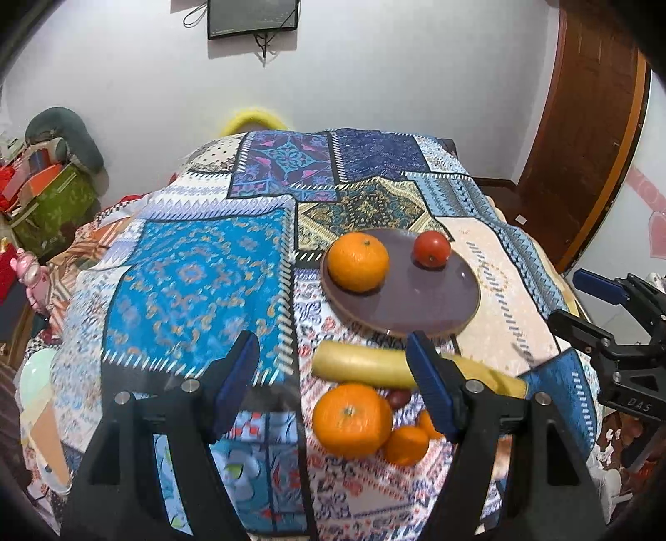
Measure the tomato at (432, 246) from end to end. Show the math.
True size: about 5.0 cm
Edge pixels: (426, 269), (437, 231)
Size in the image = sqrt((437 - 426)^2 + (269 - 231)^2) = 40 px
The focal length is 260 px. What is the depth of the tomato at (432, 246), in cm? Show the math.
Depth = focal length * true size / size in the image = 260 * 5.0 / 40 = 32.5 cm
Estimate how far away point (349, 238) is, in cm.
27.0
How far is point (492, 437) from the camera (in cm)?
4.8
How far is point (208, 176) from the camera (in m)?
0.413
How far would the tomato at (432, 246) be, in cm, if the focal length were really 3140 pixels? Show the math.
Depth = focal length * true size / size in the image = 3140 * 5.0 / 40 = 392.5 cm
